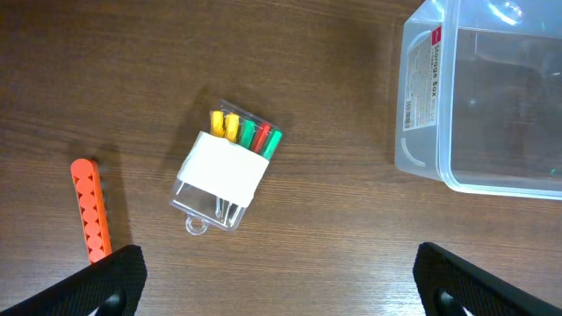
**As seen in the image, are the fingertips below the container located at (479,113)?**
yes

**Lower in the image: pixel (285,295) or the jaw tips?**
pixel (285,295)

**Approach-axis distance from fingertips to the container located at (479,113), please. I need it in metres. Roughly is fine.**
0.23

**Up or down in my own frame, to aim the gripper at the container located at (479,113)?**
down

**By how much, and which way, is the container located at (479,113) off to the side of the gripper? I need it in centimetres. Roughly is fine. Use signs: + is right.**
22

